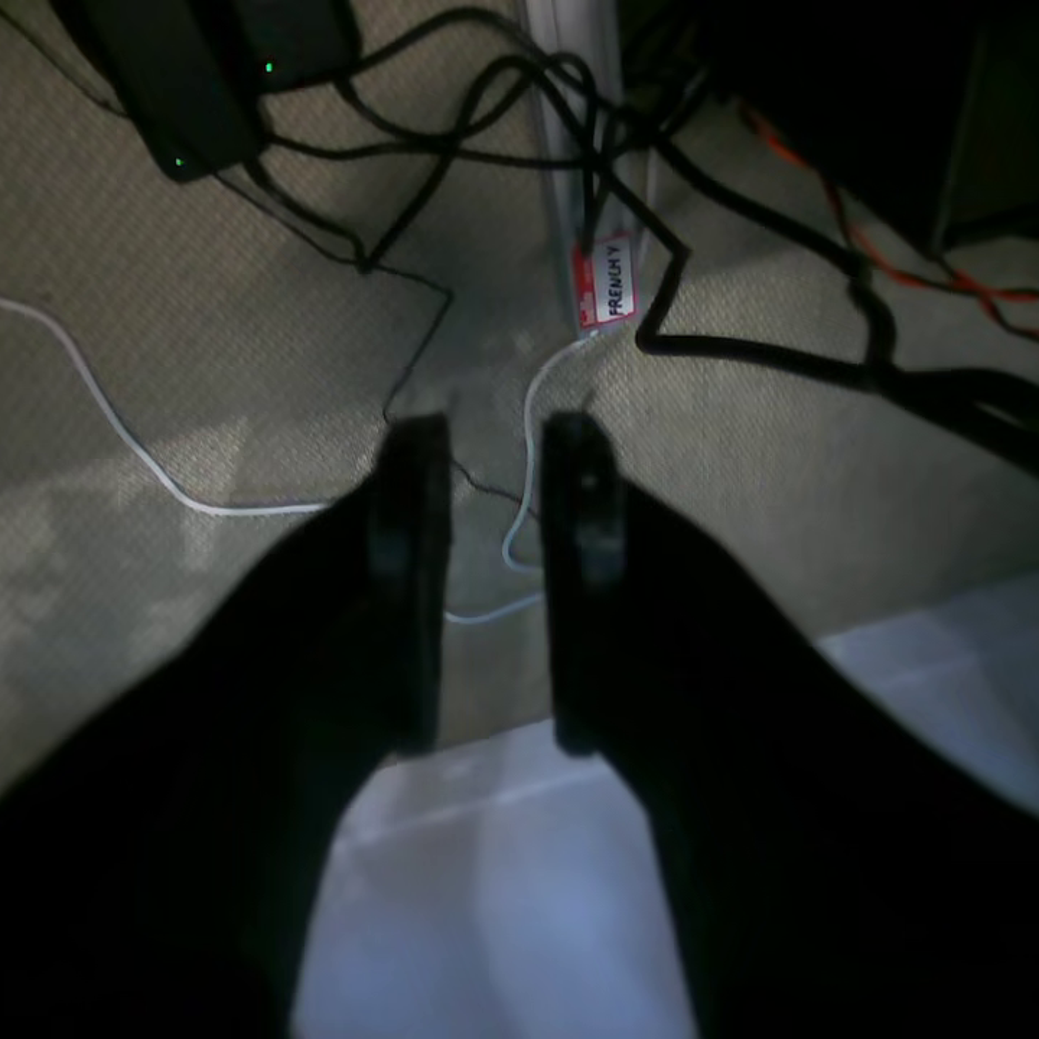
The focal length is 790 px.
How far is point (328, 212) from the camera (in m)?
0.417
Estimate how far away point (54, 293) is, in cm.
42.4
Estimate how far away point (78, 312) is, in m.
0.433
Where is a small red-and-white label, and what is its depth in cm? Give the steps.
Location: (601, 272)
Opposite edges: (599, 241), (609, 323)
Apparent size = √((609 − 599)² + (323 − 241)²) = 83 px
Actual size ≈ 5.0 cm
Depth = focal length × actual size / apparent size = 790 × 5.0 / 83 = 47.6 cm
